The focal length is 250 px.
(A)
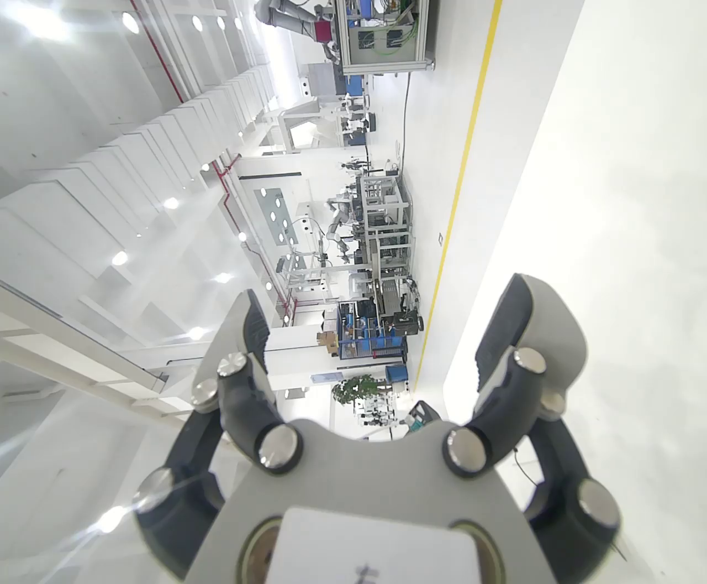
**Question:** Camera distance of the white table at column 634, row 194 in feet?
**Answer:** It's roughly 0.7 feet from the lens.

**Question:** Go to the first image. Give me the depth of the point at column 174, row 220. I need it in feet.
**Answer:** 16.3 feet.

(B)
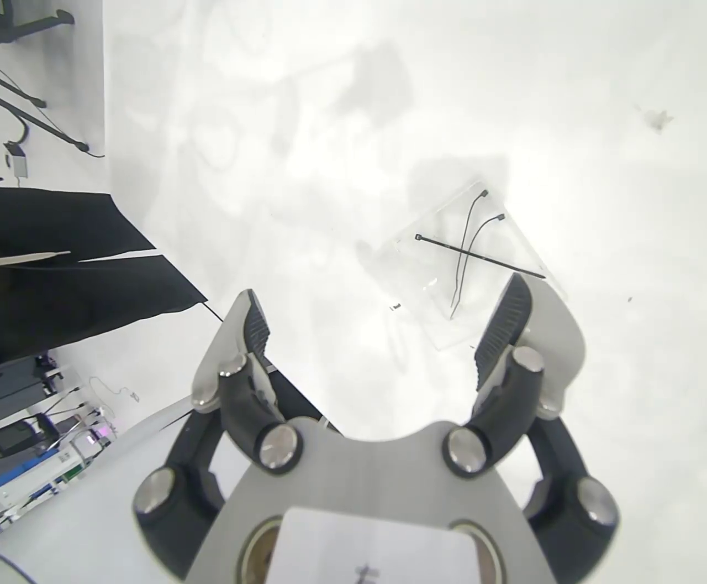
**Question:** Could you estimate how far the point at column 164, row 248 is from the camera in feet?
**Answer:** The camera is 1.2 feet from the point at column 164, row 248.

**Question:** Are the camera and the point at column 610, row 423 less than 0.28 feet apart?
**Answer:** no

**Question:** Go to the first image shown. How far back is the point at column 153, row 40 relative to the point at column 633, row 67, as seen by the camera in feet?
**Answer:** By about 15.0 feet.

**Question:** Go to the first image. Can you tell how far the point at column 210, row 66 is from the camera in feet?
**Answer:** I'd say 18.1 feet.

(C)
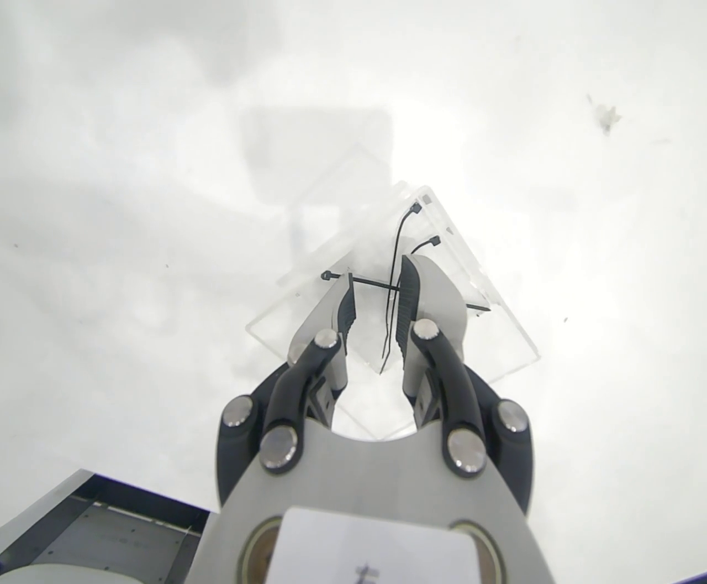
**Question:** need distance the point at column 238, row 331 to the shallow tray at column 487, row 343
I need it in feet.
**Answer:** Roughly 0.5 feet in a straight line.

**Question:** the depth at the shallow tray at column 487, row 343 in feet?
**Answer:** It's roughly 0.5 feet from the lens.

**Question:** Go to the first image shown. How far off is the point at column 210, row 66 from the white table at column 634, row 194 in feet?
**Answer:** Somewhere around 26.2 feet.

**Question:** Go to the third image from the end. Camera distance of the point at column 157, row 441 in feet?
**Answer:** Depth: 15.2 feet.

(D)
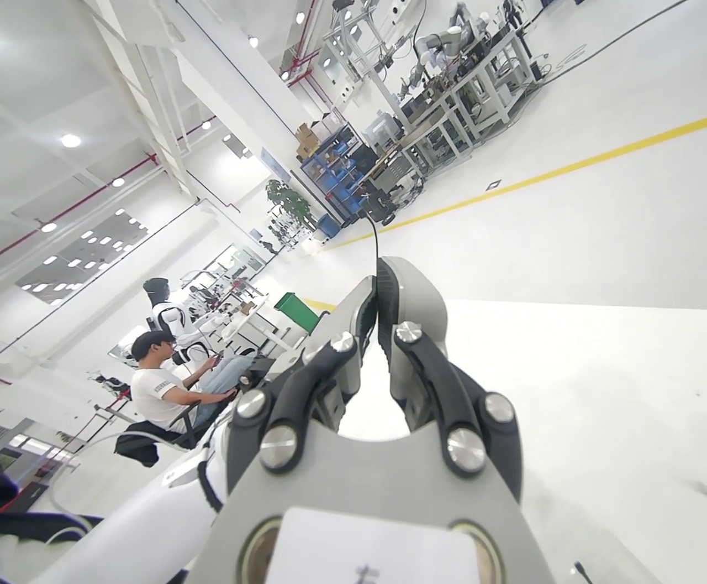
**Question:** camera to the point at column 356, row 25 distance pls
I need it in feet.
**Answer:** About 11.8 feet from the camera.

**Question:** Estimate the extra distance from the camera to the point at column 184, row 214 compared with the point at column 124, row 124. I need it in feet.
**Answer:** It's 3.5 feet farther away.

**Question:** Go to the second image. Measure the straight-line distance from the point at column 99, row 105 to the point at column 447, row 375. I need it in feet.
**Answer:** About 7.7 feet apart.

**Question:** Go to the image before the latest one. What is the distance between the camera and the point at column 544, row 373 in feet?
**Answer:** Looks like 0.6 feet.

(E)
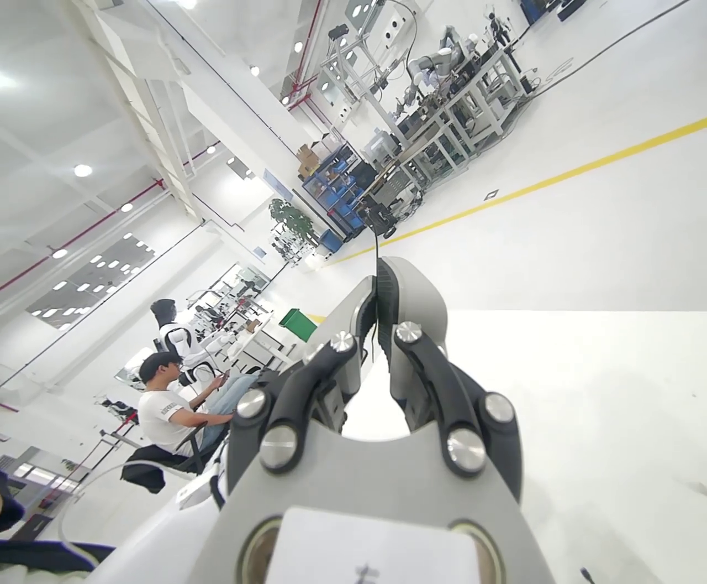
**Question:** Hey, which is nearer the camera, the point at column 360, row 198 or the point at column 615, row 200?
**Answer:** The closer one is the point at column 615, row 200.

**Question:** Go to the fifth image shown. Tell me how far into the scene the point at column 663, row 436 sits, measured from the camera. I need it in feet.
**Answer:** It's about 0.8 feet away.

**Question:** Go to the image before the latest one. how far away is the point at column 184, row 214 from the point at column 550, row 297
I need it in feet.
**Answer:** Roughly 23.2 feet.

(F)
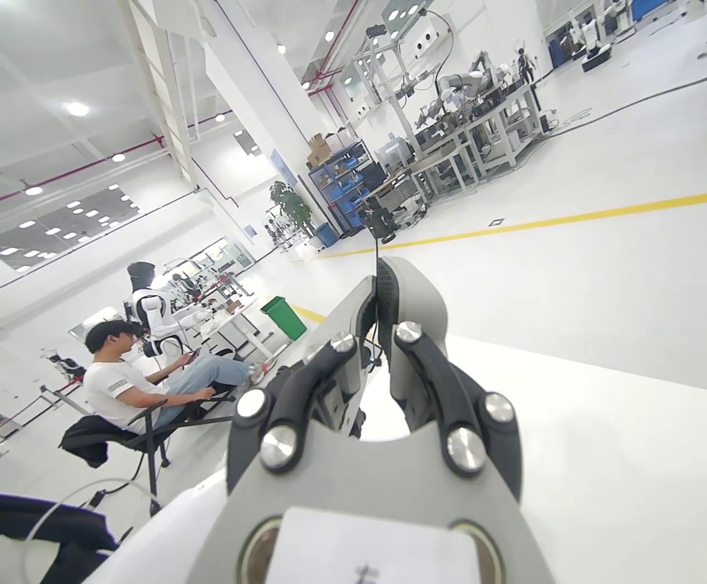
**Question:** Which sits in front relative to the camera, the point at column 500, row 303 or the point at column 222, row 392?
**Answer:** The point at column 500, row 303.

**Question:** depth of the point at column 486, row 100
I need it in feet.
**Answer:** It's roughly 10.6 feet from the lens.

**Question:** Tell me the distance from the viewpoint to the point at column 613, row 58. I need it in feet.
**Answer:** Around 14.2 feet.

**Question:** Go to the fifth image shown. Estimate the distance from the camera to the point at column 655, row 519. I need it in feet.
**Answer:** 0.7 feet or so.

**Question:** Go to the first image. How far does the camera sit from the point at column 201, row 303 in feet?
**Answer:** Approximately 18.7 feet.

